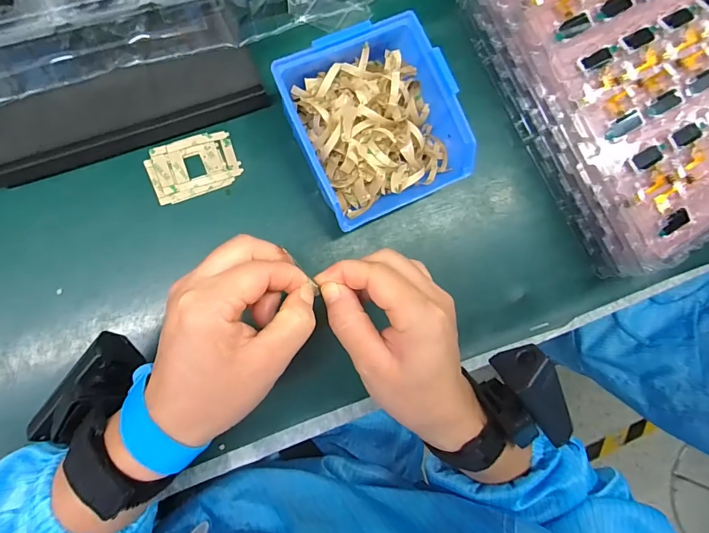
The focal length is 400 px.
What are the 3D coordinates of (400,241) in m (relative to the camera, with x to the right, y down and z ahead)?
(0.042, -0.023, 0.363)

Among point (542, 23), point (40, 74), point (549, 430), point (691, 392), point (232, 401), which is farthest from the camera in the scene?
point (691, 392)

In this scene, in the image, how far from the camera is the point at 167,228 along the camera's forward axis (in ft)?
1.085

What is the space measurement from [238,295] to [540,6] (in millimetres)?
339

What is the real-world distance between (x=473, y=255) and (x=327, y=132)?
17.3cm

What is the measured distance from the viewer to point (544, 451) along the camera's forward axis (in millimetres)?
279

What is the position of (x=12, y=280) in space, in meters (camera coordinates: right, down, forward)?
(-0.269, 0.011, 0.313)

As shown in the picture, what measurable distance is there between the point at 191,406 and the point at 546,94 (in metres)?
0.351

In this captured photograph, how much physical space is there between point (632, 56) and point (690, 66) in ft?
0.193

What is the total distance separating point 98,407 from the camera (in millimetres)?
226

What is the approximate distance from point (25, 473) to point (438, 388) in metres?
0.230

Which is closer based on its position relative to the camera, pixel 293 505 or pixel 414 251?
pixel 293 505

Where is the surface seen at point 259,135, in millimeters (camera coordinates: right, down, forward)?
(-81, -112, 341)

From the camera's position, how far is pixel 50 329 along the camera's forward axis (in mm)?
313

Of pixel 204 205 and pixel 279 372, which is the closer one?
pixel 279 372

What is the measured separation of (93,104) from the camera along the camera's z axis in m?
0.301

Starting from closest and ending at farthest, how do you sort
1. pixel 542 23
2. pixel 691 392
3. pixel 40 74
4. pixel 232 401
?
pixel 232 401, pixel 40 74, pixel 542 23, pixel 691 392

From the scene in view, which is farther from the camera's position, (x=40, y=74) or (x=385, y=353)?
(x=40, y=74)

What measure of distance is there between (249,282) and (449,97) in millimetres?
216

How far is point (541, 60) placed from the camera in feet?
1.068

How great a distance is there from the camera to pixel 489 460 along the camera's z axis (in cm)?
24.8

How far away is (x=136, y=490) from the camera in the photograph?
0.657 feet

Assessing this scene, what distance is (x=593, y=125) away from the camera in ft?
1.089
